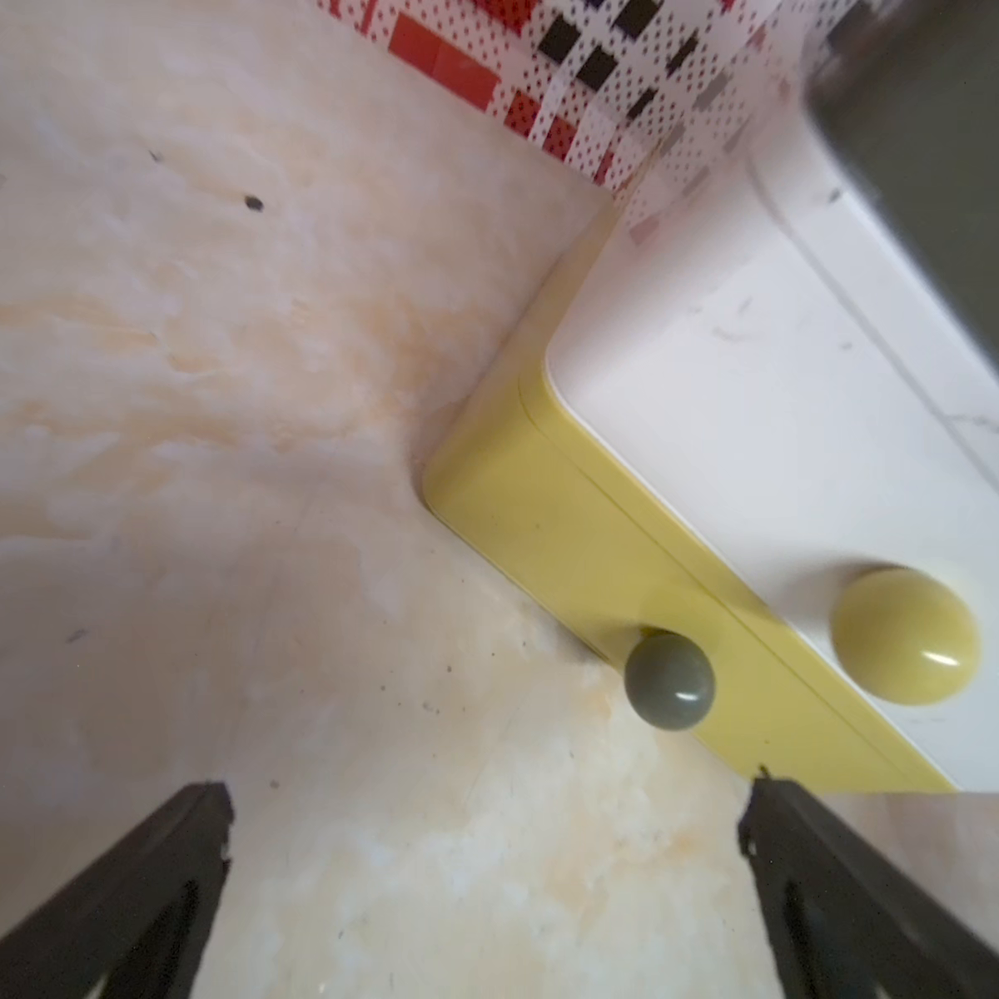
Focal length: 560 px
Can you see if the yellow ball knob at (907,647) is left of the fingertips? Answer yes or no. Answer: No
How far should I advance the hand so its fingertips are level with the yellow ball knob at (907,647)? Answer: Around 3.3cm
